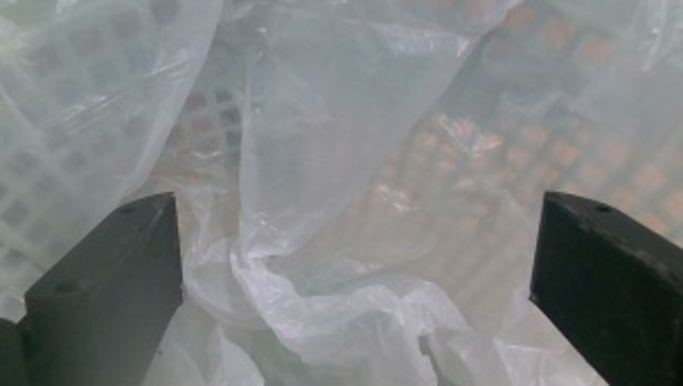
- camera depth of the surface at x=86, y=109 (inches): 5.7
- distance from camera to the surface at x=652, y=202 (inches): 6.2
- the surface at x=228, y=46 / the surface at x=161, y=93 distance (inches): 1.1
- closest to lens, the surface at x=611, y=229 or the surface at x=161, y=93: surface at x=611, y=229
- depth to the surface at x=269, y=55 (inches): 6.5
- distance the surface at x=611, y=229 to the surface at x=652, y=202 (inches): 3.4
